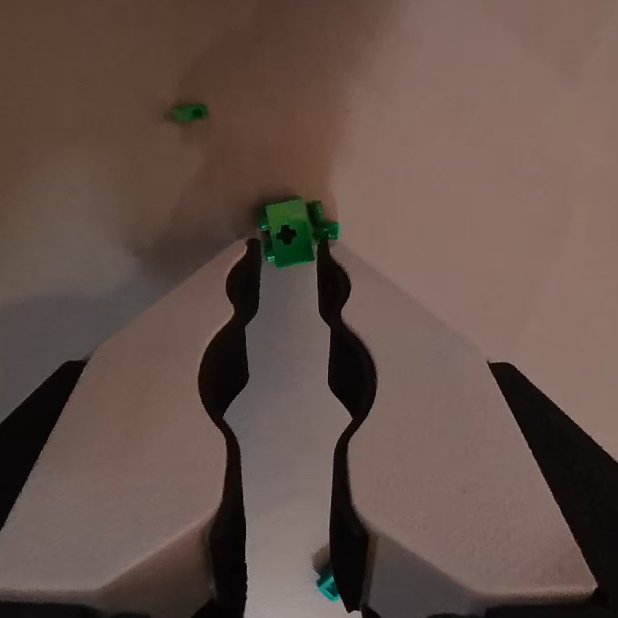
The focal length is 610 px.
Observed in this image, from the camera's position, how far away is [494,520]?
2.85 inches

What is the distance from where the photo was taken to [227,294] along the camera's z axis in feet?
0.367

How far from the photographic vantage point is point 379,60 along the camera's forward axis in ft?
0.495

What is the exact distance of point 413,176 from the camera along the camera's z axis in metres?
0.160

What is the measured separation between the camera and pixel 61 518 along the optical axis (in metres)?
0.071

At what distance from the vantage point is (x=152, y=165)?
5.77 inches

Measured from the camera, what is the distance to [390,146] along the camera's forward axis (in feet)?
0.515
